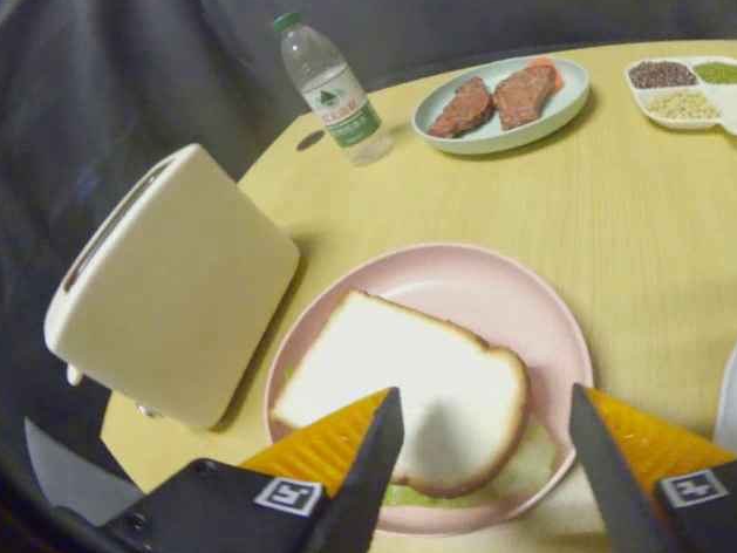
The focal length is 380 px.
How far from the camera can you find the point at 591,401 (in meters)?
0.115

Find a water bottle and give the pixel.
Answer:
[331,90]

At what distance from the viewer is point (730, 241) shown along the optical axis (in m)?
0.165

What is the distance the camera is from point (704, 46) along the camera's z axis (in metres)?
0.293

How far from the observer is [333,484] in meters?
0.089

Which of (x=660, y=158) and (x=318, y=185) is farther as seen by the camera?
(x=318, y=185)

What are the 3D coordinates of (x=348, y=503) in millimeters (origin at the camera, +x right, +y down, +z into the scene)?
(-11, 65, 81)

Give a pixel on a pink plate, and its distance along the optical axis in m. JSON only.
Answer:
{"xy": [445, 270], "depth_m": 0.263}

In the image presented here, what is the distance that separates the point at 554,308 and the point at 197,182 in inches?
10.89

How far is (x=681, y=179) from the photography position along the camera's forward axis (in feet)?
0.705

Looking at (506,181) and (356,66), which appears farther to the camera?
(356,66)

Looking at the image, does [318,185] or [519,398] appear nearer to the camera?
[519,398]

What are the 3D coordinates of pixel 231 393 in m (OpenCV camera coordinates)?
(-0.129, 0.117, 0.315)

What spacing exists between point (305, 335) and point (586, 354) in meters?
0.192

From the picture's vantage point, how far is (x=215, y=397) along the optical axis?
0.302m

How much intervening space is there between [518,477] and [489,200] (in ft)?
0.823

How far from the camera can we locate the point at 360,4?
1.902ft

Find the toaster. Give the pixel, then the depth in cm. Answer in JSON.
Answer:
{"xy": [170, 287], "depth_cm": 26.8}

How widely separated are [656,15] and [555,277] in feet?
1.981

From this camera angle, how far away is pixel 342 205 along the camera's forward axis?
42.5 cm
